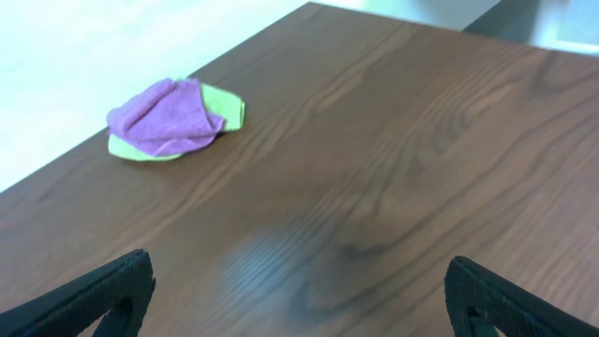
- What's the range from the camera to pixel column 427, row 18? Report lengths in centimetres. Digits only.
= 113.9
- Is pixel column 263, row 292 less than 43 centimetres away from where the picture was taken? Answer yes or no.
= Yes.
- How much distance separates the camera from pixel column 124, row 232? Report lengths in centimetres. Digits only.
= 40.4
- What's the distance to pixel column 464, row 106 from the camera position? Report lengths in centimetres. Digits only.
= 39.0
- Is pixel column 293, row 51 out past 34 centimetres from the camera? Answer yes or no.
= Yes.
